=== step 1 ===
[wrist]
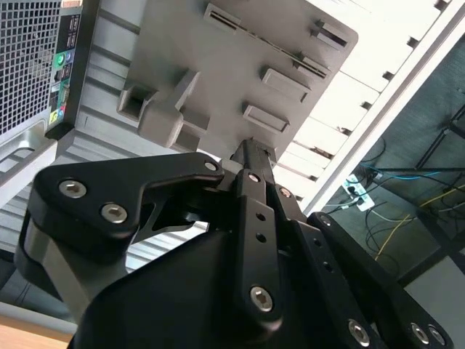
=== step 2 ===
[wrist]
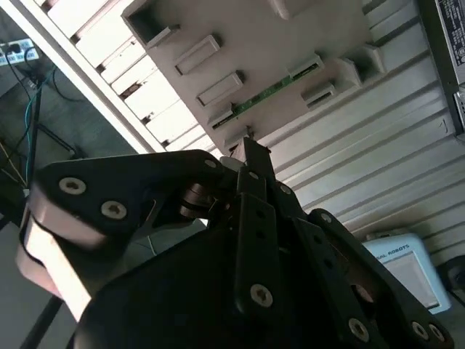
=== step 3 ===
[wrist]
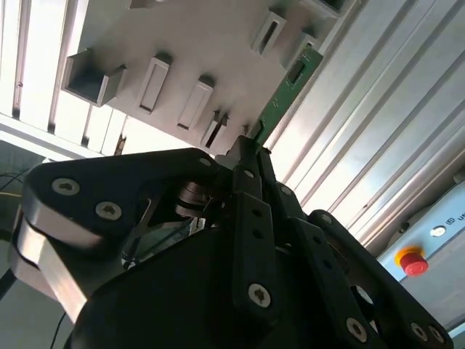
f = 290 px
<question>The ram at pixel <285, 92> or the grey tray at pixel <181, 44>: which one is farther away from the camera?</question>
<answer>grey tray</answer>
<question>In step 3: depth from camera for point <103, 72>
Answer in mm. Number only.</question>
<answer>291</answer>
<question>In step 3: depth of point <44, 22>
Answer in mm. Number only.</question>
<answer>274</answer>
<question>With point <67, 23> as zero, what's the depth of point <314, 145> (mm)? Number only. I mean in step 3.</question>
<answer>61</answer>
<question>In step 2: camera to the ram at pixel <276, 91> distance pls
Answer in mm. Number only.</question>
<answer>324</answer>
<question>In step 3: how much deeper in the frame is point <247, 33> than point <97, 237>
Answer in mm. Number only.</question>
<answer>201</answer>
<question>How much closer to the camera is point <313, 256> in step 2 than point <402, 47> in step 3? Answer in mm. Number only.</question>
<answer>190</answer>
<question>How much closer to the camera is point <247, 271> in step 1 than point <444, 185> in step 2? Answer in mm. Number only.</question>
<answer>333</answer>
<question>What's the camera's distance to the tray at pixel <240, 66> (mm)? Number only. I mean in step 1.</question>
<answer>327</answer>
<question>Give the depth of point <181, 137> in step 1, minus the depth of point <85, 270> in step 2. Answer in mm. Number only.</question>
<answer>287</answer>
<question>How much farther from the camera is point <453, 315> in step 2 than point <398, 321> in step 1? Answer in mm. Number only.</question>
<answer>460</answer>
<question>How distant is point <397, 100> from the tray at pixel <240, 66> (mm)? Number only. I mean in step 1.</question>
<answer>196</answer>
